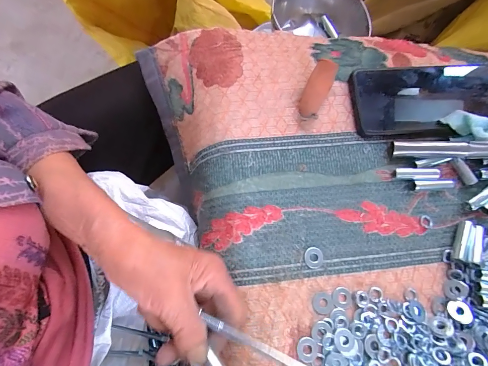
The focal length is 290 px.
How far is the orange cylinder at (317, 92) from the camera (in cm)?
30.0
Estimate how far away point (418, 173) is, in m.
0.286
